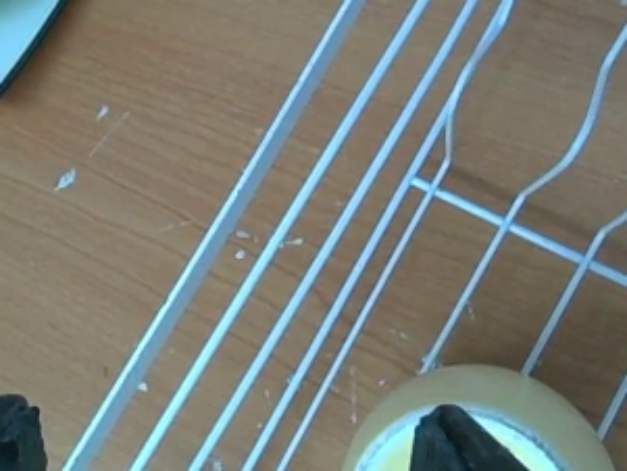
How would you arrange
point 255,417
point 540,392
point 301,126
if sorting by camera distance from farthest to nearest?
point 301,126 > point 255,417 > point 540,392

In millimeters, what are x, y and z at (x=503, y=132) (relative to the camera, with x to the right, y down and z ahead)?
(78, -43, 347)

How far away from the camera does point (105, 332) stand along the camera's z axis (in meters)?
0.37

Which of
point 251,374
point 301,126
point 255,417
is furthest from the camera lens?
point 301,126

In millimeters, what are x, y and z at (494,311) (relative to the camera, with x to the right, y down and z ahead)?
(69, 29, 330)

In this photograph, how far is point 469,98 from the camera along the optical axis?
13.93 inches

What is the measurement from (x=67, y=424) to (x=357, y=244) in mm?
150

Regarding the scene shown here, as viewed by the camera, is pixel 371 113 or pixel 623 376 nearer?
pixel 623 376

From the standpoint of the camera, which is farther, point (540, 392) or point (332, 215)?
point (332, 215)

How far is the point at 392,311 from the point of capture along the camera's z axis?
0.34 m

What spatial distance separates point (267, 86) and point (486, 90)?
0.10 m

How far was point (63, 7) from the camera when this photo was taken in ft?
1.38

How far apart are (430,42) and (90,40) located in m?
0.17

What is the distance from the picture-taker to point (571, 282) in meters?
0.32

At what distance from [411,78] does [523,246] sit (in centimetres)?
8.8

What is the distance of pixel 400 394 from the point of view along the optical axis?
0.786 ft

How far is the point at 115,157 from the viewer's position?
15.32 inches

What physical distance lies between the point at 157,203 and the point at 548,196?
0.560ft

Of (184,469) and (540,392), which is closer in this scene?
(540,392)

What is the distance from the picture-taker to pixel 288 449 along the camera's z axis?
1.094 ft

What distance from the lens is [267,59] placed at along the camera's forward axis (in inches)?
15.07

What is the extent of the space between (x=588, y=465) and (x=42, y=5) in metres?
0.33

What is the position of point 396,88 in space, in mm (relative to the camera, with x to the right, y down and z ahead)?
(36, -65, 363)
